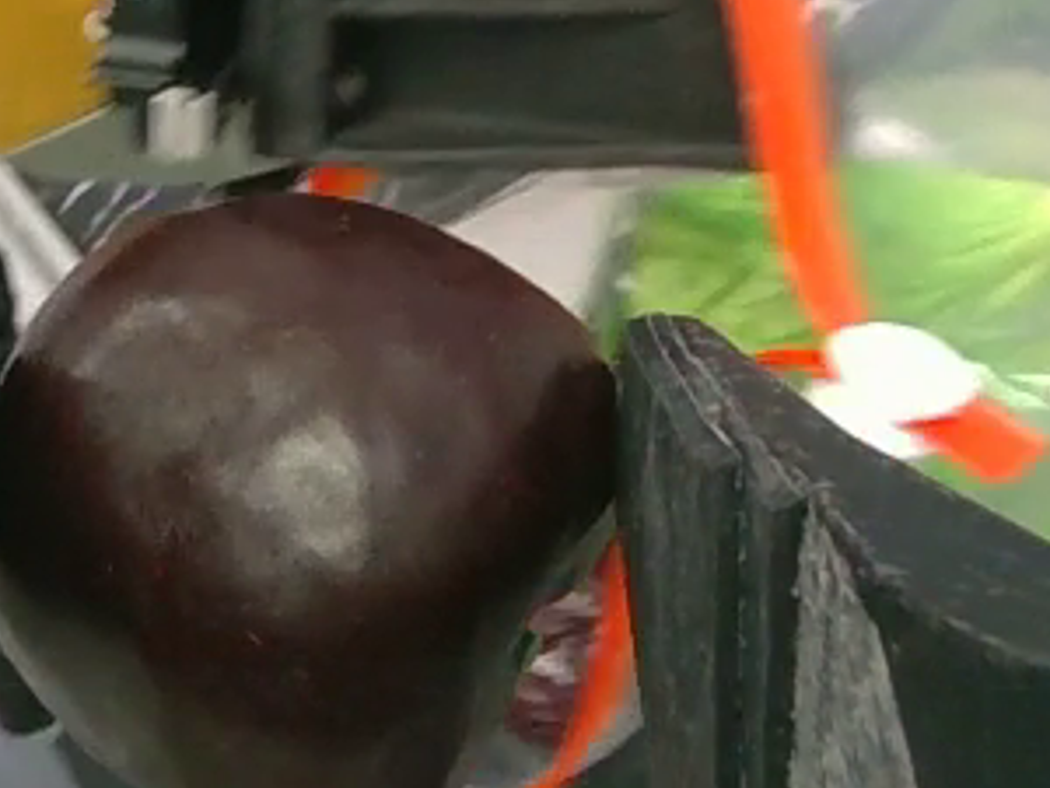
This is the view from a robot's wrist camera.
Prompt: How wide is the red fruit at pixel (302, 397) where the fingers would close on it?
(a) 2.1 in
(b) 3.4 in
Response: a

